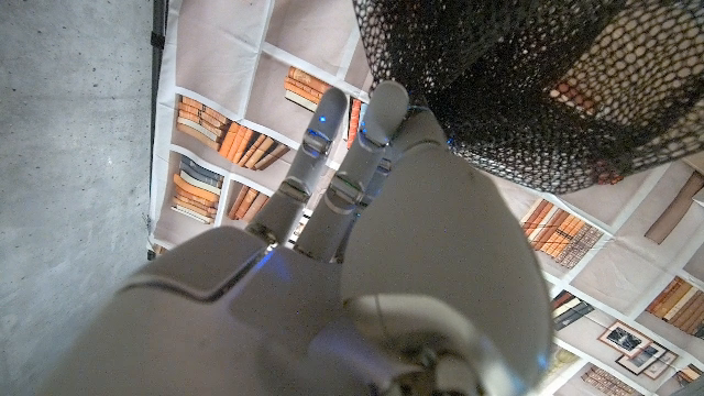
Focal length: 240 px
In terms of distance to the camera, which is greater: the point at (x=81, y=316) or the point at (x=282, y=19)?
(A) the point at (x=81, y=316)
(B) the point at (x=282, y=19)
A
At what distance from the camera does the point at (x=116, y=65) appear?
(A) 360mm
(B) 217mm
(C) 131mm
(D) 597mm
D
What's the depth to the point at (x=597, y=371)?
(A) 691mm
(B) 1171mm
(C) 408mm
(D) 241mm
A
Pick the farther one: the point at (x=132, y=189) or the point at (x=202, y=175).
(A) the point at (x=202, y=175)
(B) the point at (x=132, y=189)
B
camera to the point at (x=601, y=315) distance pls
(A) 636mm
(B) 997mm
A
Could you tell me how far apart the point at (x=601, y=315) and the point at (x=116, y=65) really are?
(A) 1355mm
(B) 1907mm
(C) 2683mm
A
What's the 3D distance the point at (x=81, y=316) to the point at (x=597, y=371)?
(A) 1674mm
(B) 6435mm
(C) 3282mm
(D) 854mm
A
